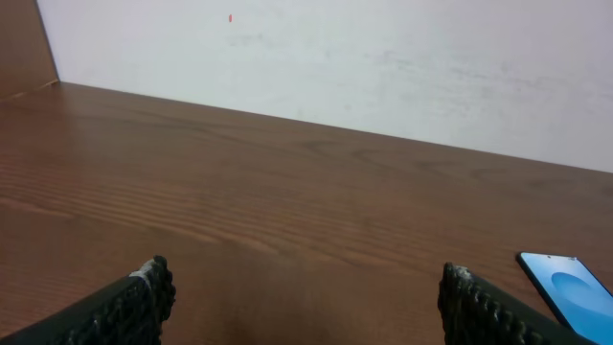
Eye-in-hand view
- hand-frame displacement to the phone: 27.4cm to the right, then 18.0cm down, then 15.6cm forward
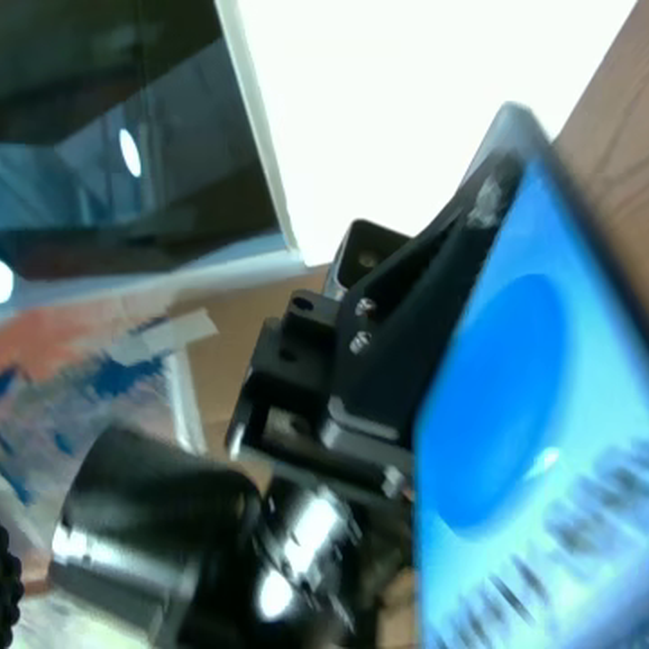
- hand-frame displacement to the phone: 4.5cm to the right, then 1.0cm up, then 0.4cm back
